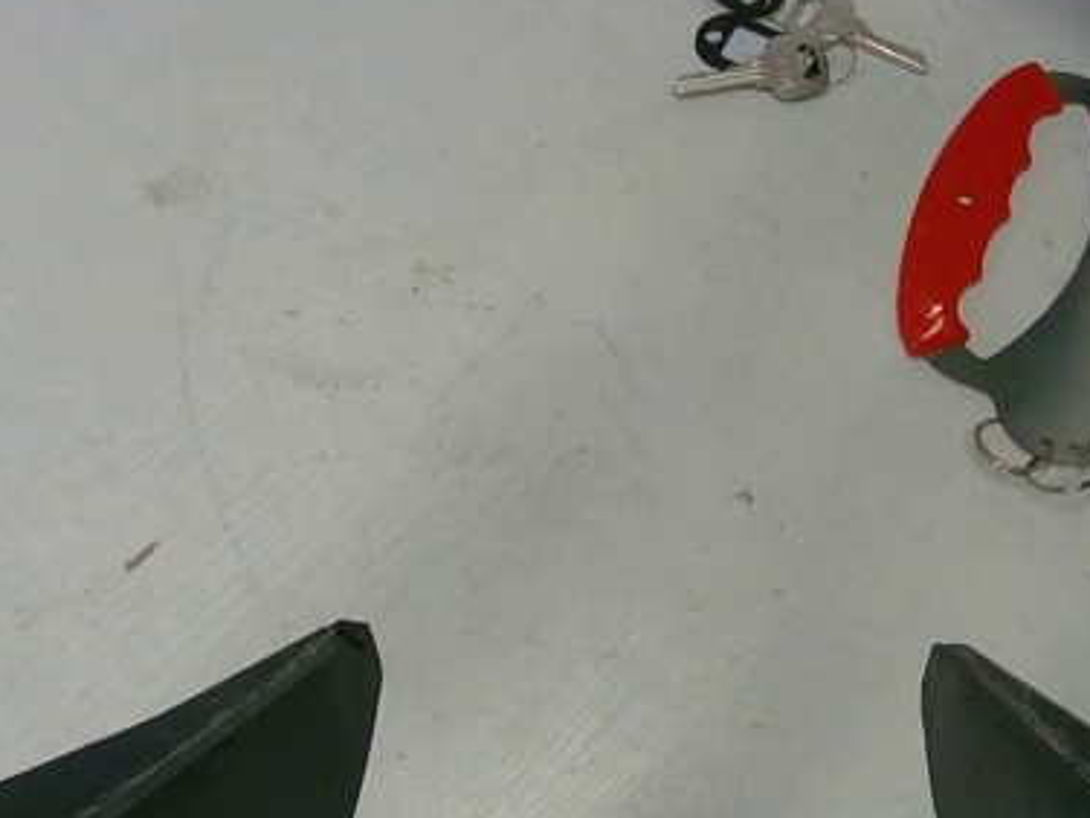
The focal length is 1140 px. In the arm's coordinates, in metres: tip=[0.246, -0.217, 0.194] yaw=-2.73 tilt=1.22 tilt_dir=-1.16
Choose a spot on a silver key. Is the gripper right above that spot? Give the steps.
Silver key: pixel (792, 68)
Spot straight below the gripper: (680, 803)
Error right in the picture ≈ 0.037 m
Error up in the picture ≈ 0.244 m
Picture right, in the arm's axes = (cos(yaw), sin(yaw)) = (cos(-2.73), sin(-2.73)) = (-0.916, -0.400)
Picture up, in the arm's axes = (-sin(yaw), cos(yaw)) = (0.400, -0.916)
Move = error right · picture right + error up · picture up = 0.037 · (-0.916, -0.400) + 0.244 · (0.400, -0.916) = (0.064, -0.238) m
Target = tip + move = (0.246, -0.217) + (0.064, -0.238) = (0.310, -0.455) m
Distance to move = √(0.064² + (-0.238)²) = 0.246 m
Lined up (within 0.02 m)? 0.246 ≥ 0.02, so no
